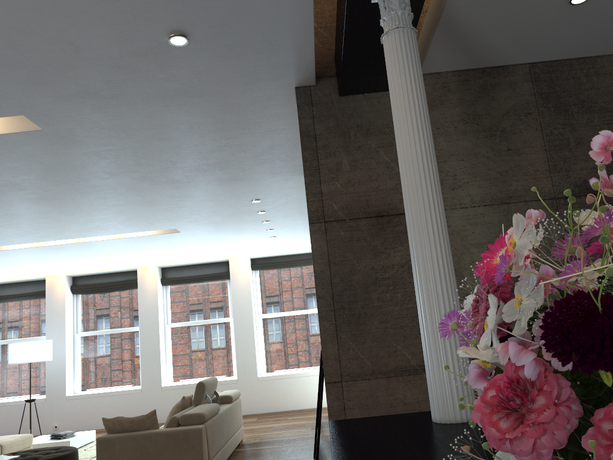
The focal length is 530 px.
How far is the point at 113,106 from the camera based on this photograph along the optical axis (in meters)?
3.67

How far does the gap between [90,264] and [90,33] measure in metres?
7.56

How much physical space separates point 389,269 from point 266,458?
3.75 m

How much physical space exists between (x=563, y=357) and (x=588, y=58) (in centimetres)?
385

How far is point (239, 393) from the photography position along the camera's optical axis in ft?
23.9

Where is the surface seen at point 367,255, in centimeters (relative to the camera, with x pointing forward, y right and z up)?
(341, 39, -16)

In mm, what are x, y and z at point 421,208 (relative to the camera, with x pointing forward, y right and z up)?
(2185, 474, 87)

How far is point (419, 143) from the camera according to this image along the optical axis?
2.24 meters

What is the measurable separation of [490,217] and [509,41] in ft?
3.63

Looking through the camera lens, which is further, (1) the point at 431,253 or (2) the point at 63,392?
(2) the point at 63,392

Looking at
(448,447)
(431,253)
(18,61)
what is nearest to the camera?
(448,447)

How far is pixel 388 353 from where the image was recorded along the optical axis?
10.8ft

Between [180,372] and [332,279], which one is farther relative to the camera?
[180,372]

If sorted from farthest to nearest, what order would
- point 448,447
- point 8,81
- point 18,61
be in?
point 8,81
point 18,61
point 448,447

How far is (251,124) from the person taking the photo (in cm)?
420

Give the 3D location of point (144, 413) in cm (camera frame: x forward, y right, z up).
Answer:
(1003, -306, -347)

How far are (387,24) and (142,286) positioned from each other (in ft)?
29.9

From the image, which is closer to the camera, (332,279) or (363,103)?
(332,279)

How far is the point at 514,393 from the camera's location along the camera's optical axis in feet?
1.59

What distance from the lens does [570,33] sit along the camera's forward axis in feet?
10.9

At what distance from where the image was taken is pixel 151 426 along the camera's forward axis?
515 cm

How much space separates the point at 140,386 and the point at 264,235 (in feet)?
14.4

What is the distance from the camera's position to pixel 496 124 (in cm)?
356
